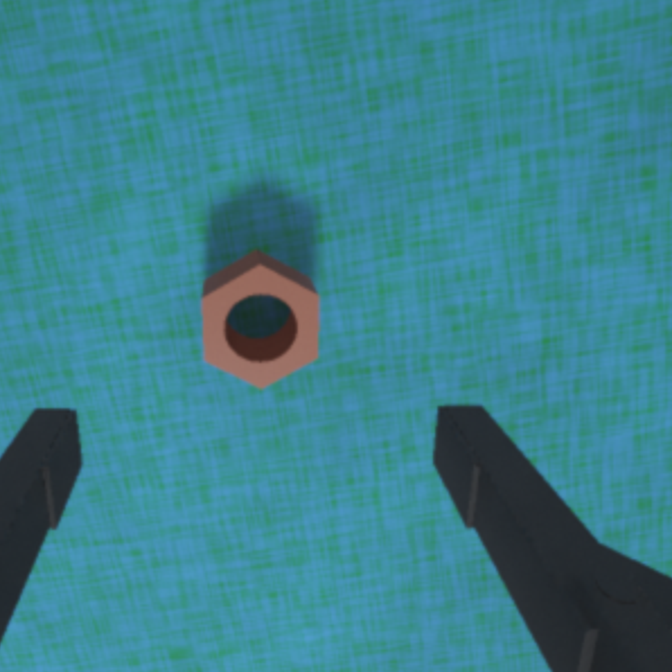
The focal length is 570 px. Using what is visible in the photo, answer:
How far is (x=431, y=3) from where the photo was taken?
17.9 centimetres

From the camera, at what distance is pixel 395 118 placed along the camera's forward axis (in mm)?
191

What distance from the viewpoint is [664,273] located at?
233 mm

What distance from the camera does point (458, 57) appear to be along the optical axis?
0.616 ft

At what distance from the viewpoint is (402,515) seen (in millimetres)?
256

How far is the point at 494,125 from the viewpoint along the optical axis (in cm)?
19.9

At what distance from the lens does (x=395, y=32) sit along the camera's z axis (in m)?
0.180

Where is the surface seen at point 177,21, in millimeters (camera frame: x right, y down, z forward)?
(-51, -101, 165)

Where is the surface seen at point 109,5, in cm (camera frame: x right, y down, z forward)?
(-7.1, -10.5, 15.9)

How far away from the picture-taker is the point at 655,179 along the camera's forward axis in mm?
217

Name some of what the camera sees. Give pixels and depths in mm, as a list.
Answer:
- nut [267, 350]: 203 mm
